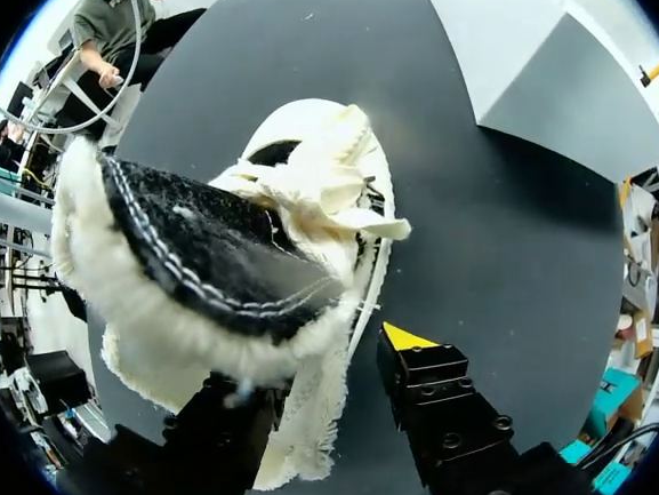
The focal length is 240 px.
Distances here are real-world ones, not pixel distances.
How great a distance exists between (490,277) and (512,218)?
0.05 metres

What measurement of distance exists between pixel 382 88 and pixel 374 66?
31 millimetres

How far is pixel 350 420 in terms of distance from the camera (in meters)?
0.14

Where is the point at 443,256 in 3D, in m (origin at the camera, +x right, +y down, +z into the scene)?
(0.078, 0.007, 0.153)

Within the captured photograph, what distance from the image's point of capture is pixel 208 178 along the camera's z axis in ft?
0.55

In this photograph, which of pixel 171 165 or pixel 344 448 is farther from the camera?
pixel 171 165

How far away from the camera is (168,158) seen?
0.17 meters

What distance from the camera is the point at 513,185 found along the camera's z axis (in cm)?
15.5

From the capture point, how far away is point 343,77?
17.2cm

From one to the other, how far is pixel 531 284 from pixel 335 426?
193mm

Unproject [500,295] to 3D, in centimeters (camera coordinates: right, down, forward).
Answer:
(12.9, 3.8, 14.7)

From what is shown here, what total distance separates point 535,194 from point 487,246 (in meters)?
0.08

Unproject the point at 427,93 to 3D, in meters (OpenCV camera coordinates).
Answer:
(0.085, -0.135, 0.167)

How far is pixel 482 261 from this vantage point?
5.94 inches

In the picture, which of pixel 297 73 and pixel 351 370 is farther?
pixel 297 73

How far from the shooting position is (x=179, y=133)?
17.6 centimetres

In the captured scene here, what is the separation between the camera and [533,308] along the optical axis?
143mm

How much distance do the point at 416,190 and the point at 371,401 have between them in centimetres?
15.4

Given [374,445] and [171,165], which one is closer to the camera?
[374,445]

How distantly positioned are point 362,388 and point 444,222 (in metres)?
0.13

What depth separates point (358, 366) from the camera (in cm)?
14.9
